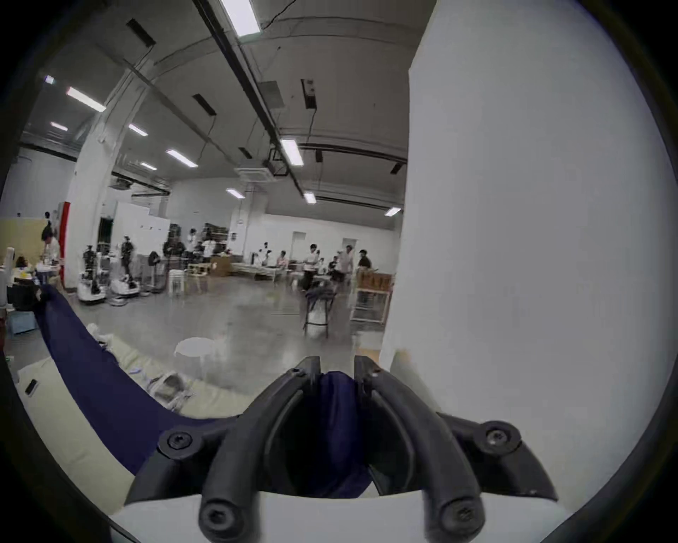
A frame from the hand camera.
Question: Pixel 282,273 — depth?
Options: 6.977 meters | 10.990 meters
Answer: 6.977 meters

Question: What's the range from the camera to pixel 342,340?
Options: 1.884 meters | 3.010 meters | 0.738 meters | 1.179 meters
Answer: 3.010 meters

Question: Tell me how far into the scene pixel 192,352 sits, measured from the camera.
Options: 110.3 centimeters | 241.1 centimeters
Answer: 110.3 centimeters

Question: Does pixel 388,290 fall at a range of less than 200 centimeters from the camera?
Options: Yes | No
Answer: No

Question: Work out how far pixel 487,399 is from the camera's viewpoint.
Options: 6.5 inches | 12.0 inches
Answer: 12.0 inches

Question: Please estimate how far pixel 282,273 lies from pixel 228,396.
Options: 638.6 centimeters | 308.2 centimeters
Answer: 638.6 centimeters

